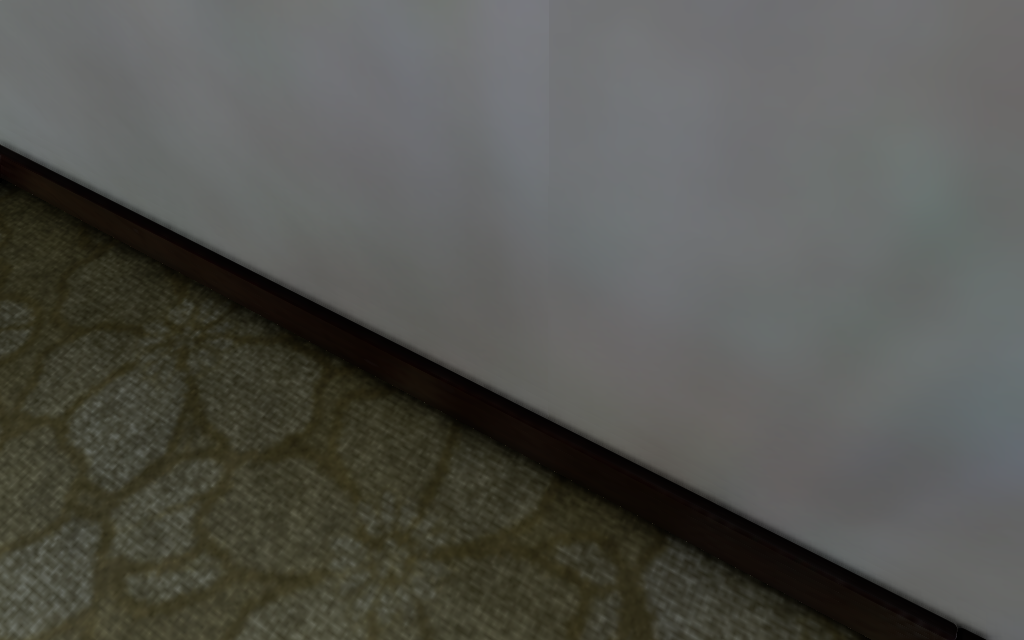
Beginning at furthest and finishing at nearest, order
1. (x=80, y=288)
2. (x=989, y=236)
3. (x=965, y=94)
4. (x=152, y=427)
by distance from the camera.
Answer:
(x=80, y=288), (x=152, y=427), (x=989, y=236), (x=965, y=94)

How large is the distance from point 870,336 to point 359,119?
0.962ft

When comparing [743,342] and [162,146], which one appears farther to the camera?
[162,146]

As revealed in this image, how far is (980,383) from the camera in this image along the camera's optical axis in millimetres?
262

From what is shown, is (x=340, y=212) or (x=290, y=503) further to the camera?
(x=290, y=503)

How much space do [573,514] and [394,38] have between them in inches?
18.56

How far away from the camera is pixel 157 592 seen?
1.898ft

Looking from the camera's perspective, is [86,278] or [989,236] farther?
[86,278]

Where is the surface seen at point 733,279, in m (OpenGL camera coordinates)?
(0.108, 0.020, -0.292)

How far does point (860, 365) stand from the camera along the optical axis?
11.49 inches

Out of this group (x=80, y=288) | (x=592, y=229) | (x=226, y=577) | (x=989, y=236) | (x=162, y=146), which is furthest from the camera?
(x=80, y=288)

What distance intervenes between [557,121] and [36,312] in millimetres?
817

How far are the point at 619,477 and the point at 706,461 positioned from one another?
0.335 ft

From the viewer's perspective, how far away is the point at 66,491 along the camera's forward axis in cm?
63.9

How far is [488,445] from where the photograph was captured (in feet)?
2.113

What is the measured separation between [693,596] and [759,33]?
0.508m

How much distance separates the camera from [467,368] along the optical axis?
0.564m

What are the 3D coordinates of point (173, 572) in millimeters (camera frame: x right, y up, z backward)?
(-334, -249, -588)

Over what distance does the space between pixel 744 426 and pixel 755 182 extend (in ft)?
0.658

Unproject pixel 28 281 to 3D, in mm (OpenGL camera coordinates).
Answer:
(-653, 52, -804)

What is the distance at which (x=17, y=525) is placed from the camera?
622 millimetres

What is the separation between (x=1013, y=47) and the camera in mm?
166

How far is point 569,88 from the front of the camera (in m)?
0.254
